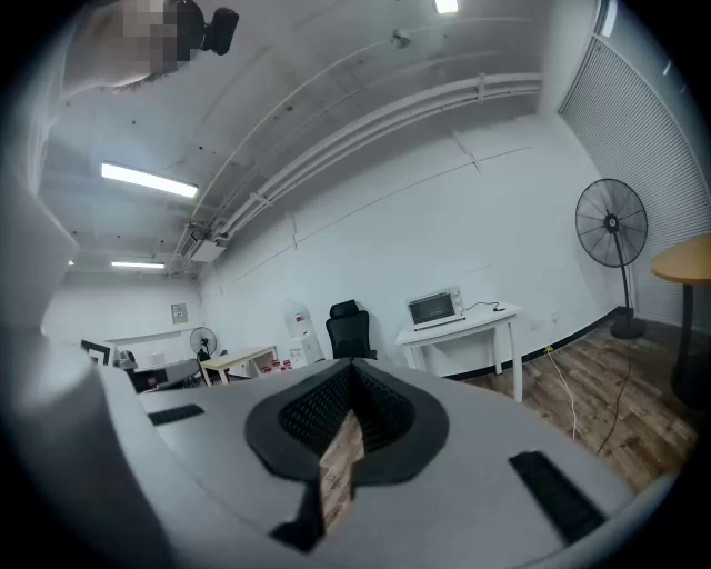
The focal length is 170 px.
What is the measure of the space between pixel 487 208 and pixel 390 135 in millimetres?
1481

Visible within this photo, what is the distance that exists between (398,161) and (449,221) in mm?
936

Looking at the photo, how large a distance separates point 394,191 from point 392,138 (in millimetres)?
800

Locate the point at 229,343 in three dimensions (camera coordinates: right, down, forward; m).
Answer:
(-2.924, 1.503, 3.256)

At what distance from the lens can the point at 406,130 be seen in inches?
64.65

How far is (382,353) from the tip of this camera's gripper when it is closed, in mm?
1869

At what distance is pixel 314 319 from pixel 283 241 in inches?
49.81

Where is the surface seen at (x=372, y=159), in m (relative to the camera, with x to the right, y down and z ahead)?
(0.227, -1.502, 1.829)

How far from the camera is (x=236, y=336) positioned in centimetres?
309.0

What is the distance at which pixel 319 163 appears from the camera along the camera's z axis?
1.697m

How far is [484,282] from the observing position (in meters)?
1.349

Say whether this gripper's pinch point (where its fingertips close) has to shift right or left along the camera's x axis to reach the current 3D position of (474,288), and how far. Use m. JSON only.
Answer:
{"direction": "right", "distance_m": 1.144}

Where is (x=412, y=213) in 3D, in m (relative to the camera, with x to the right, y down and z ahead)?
(0.607, -0.688, 1.636)

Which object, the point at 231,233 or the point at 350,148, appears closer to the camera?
the point at 350,148

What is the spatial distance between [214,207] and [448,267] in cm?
385.0

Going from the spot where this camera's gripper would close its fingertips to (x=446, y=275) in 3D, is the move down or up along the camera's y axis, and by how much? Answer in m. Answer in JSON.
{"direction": "up", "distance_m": 0.099}

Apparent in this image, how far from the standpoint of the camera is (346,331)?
1800 mm

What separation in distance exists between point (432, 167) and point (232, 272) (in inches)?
154.52

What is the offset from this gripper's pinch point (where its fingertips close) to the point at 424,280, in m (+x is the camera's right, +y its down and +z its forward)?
(0.706, -0.045, 1.487)

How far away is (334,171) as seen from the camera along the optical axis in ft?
6.769

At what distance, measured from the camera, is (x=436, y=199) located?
153.2 centimetres

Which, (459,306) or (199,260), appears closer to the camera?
(459,306)

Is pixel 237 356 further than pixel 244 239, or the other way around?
pixel 244 239

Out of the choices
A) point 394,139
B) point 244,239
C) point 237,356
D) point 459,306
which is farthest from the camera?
point 244,239

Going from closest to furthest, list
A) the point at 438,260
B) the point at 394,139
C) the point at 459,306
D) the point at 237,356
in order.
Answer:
1. the point at 459,306
2. the point at 438,260
3. the point at 394,139
4. the point at 237,356

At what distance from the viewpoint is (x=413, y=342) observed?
1100 millimetres

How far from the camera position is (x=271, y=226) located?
8.404 ft
